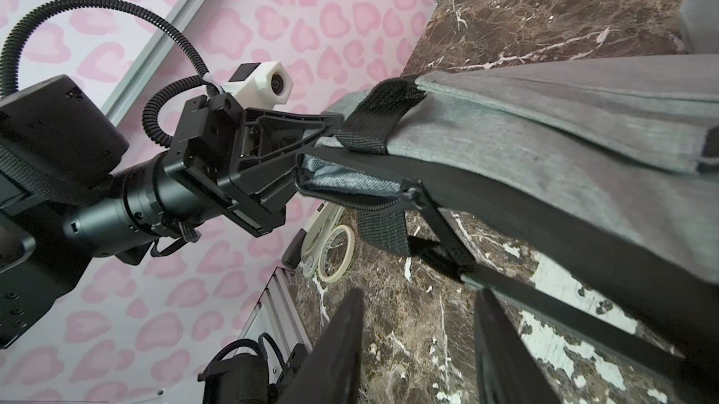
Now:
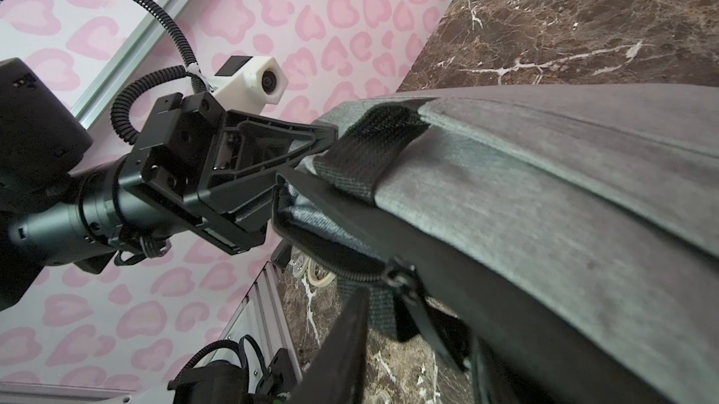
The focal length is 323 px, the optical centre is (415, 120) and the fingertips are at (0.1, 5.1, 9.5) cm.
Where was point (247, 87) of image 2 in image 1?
[258, 89]
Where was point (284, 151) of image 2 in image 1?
[298, 139]
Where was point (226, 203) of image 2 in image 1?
[254, 184]
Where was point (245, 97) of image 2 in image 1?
[257, 98]
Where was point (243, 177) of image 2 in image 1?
[267, 160]
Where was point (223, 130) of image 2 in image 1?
[244, 124]
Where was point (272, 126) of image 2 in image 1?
[286, 119]
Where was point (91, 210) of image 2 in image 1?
[135, 201]
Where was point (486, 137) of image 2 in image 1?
[467, 95]
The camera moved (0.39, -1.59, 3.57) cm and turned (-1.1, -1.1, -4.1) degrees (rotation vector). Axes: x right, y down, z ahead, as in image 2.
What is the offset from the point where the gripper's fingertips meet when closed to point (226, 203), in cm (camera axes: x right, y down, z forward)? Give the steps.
In image 1: (254, 184)
Lens distortion: small
Corrected for the turn = (254, 184) rotated by (1.1, 1.1, 4.1) degrees = (258, 166)
Parallax in y = 166 - 203 = -37 px
Pixels from centre = 166 - 120 = 46 px
Depth = (focal length · move down - pixels from centre · move ahead) / parallax = (323 · (-1.59) - 46 · 3.57) / (-37) = (-513.57 - 164.22) / (-37) = -677.79 / (-37) = 18.3 cm
Right of the camera ≈ -10.7 cm
Down from the camera ≈ 4.4 cm
Offset = (right, down, depth) - fingertips = (-10.7, 4.4, 18.3) - (0.1, 5.1, 9.5) = (-10.8, -0.7, 8.8) cm
If I closed now, would that point be between the fingertips? no
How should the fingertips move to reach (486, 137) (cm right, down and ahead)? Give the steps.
In image 1: (467, 95)
Lens distortion: small
Corrected for the turn = (467, 95) rotated by (1.1, 1.1, 4.1) degrees = (475, 93)
Parallax in y = 93 - 137 = -44 px
Pixels from centre = 93 - 120 = -27 px
Depth = (focal length · move down - pixels from centre · move ahead) / parallax = (323 · (-1.59) - (-27) · 3.57) / (-44) = (-513.57 - (-96.39)) / (-44) = -417.18 / (-44) = 9.5 cm
Right of the camera = (x - centre x) · depth / focal length = (486 - 415) · 9.5 / 323 = 2.1 cm
Down from the camera = (y - centre y) · depth / focal length = (137 - 120) · 9.5 / 323 = 0.5 cm
Offset = (right, down, depth) - fingertips = (2.1, 0.5, 9.5) - (0.1, 5.1, 9.5) = (2.0, -4.6, 0.0) cm
If I closed now, would that point be between the fingertips? no
